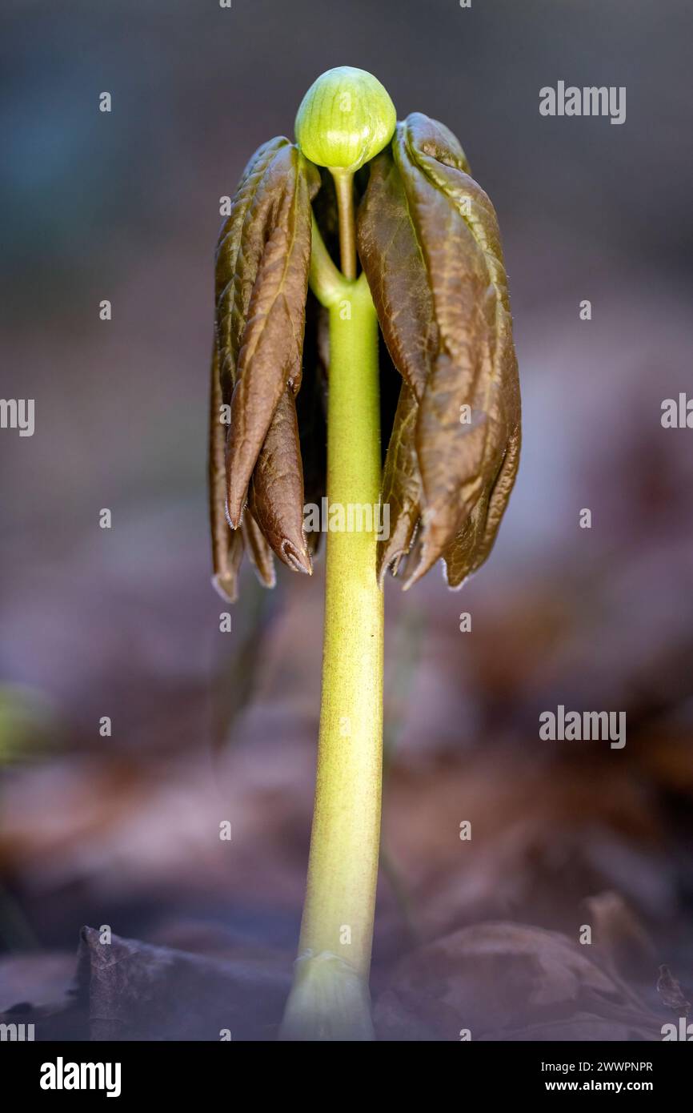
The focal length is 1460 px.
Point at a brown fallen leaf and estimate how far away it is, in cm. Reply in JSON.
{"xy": [508, 992], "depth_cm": 18.6}
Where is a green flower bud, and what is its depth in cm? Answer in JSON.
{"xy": [345, 119], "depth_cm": 17.1}
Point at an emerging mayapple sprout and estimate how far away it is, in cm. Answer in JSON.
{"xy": [330, 441], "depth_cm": 18.6}
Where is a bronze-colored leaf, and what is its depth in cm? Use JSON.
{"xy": [442, 350], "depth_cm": 16.9}
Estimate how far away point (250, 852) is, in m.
0.24
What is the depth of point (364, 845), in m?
0.18
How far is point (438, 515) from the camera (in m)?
0.16
